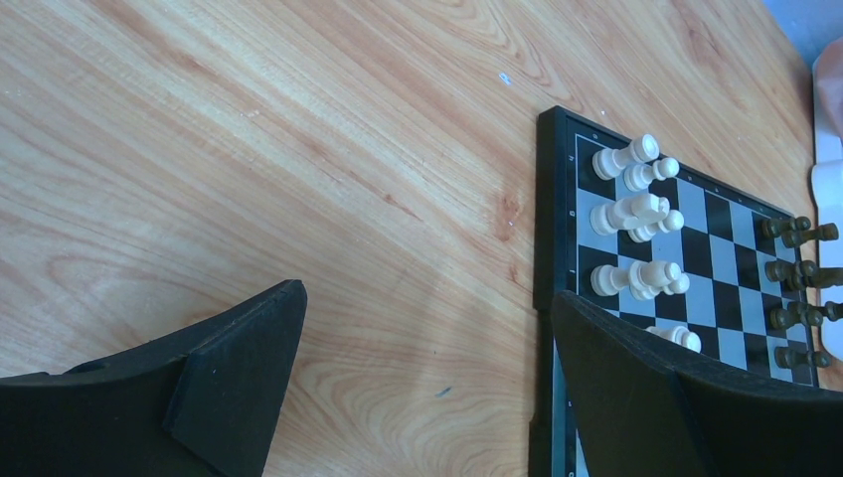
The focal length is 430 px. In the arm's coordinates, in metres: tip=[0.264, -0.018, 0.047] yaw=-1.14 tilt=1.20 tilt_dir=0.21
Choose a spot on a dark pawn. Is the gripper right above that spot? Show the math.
Dark pawn: pixel (773, 226)
Where the gripper would land: (383, 306)
Error right in the picture ≈ 0.308 m
Error up in the picture ≈ 0.084 m
Picture right, in the arm's axes = (cos(yaw), sin(yaw)) = (cos(-1.14), sin(-1.14)) = (0.418, -0.909)
Picture up, in the arm's axes = (-sin(yaw), cos(yaw)) = (0.909, 0.418)
Move = error right * picture right + error up * picture up = 0.308 * (0.418, -0.909) + 0.084 * (0.909, 0.418) = (0.205, -0.245) m
Target = tip + move = (0.264, -0.018) + (0.205, -0.245) = (0.469, -0.263) m
Distance to move = sqrt(0.205^2 + (-0.245)^2) = 0.319 m
Lined up (within 0.02 m)? 0.319 >= 0.02, so no
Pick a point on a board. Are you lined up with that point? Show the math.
Board: pixel (721, 250)
Where the gripper would land: (383, 306)
Error right in the picture ≈ 0.240 m
Error up in the picture ≈ 0.056 m
Picture right, in the arm's axes = (cos(yaw), sin(yaw)) = (cos(-1.14), sin(-1.14)) = (0.418, -0.909)
Picture up, in the arm's axes = (-sin(yaw), cos(yaw)) = (0.909, 0.418)
Move = error right * picture right + error up * picture up = 0.240 * (0.418, -0.909) + 0.056 * (0.909, 0.418) = (0.151, -0.195) m
Target = tip + move = (0.264, -0.018) + (0.151, -0.195) = (0.415, -0.213) m
Distance to move = sqrt(0.151^2 + (-0.195)^2) = 0.247 m
Lined up (within 0.02 m)? 0.247 >= 0.02, so no
